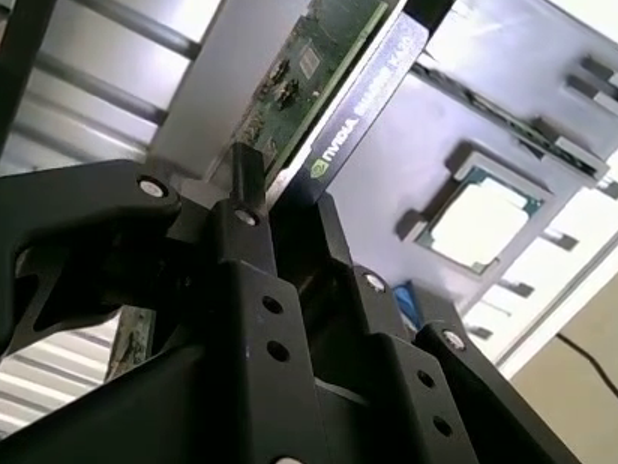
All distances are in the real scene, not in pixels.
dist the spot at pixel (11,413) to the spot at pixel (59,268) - 0.37m
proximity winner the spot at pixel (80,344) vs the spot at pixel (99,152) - the spot at pixel (99,152)
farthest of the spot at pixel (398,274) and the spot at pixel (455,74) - the spot at pixel (398,274)
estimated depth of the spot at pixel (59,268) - 0.09m
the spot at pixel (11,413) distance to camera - 0.40m
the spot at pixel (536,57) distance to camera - 0.30m
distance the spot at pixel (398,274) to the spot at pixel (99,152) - 0.18m
